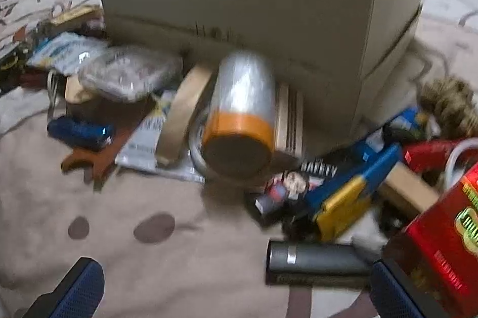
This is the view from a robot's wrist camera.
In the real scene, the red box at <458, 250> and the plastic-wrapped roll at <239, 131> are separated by 5 inches, point to point.
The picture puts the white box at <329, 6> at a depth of 6 inches.
